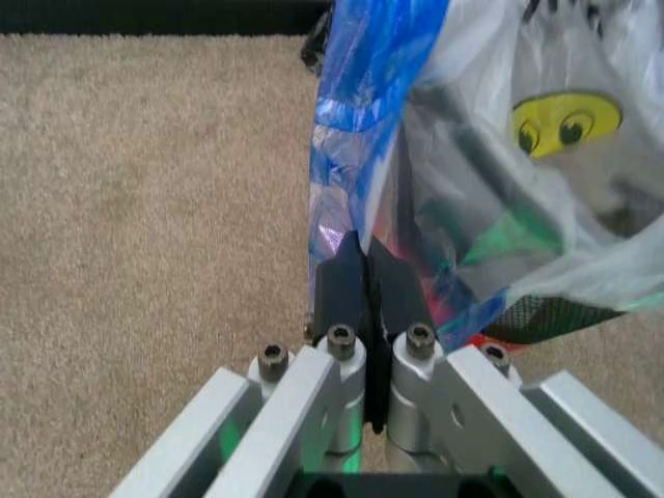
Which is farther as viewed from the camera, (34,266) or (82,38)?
(82,38)

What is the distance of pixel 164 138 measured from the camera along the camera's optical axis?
0.419 meters

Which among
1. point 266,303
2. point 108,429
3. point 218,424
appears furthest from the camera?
point 266,303

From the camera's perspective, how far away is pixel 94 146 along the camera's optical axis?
0.396 meters

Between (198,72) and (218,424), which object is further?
(198,72)

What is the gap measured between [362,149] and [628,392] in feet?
1.620

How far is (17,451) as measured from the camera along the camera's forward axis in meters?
0.282

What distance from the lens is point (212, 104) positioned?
45.1 centimetres

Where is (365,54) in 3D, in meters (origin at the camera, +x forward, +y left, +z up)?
(0.137, -0.015, 0.061)

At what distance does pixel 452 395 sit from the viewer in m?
0.075

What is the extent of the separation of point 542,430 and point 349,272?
0.221 ft

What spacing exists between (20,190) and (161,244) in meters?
0.154

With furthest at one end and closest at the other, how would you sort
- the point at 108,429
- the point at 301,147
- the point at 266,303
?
the point at 301,147
the point at 266,303
the point at 108,429

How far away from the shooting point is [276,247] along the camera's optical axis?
0.400 m

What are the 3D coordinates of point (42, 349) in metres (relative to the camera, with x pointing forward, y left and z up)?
(0.311, 0.268, -0.068)

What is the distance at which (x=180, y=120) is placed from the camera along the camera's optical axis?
0.432m

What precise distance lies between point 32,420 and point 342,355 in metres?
0.343

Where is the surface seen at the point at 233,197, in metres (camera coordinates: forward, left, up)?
(0.410, 0.116, 0.050)

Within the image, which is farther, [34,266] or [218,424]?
[34,266]

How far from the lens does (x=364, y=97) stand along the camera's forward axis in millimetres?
139

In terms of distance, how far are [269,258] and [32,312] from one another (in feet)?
0.753

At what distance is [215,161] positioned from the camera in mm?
422

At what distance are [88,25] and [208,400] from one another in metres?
0.526
